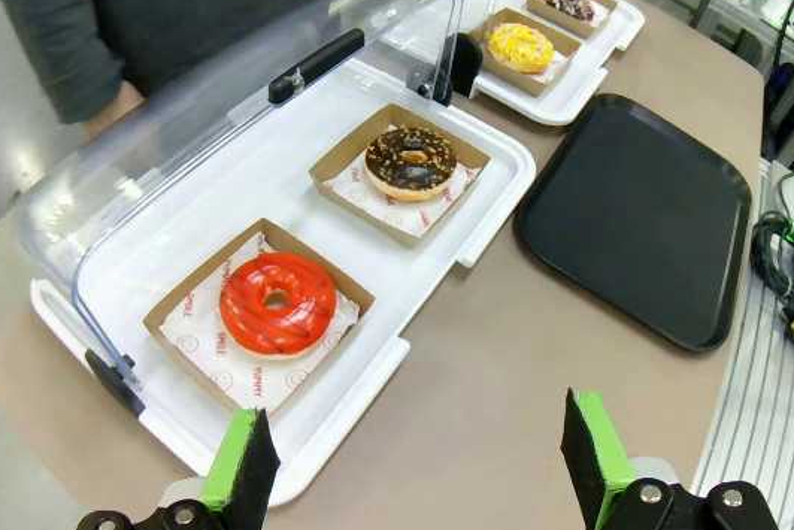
Which has the larger depth value, the chocolate donut at (409,160) or the yellow donut at (518,47)?
Answer:
yellow donut
Hey, how wide's the chocolate donut at (409,160), in millimetres? Digits only.
Answer:
92
